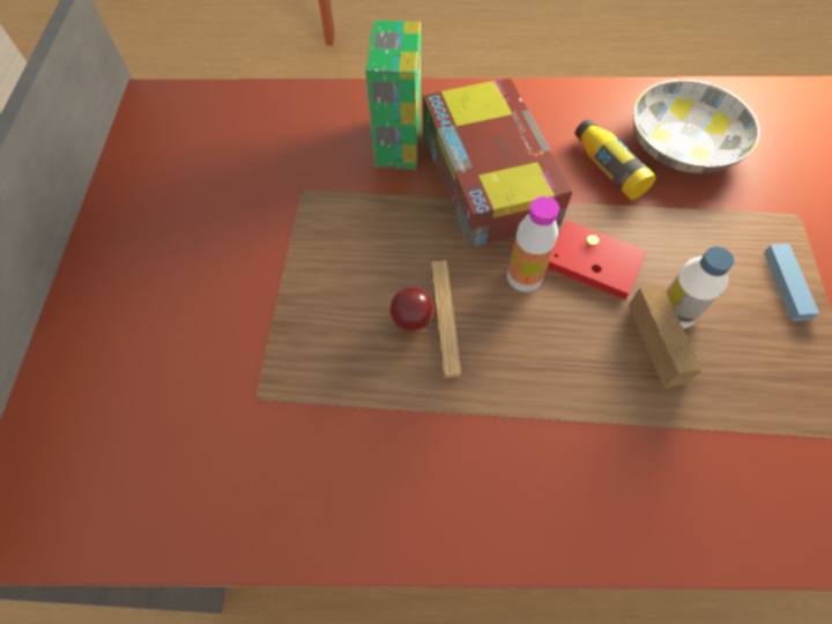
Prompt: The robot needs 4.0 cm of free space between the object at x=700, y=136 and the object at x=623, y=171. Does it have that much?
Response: No.

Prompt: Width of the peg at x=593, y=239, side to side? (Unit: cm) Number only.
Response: 1.3

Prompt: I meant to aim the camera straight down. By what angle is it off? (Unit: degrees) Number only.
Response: 29

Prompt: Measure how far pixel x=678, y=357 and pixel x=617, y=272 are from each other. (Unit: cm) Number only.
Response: 13.7

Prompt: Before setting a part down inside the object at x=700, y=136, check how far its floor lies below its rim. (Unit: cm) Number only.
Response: 4.3

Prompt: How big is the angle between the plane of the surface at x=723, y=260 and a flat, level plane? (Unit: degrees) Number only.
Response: 0

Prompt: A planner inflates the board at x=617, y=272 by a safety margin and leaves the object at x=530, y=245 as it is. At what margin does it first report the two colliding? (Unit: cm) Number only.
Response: 0.8

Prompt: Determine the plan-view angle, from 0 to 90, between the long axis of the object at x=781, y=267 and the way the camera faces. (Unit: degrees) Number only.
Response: 1

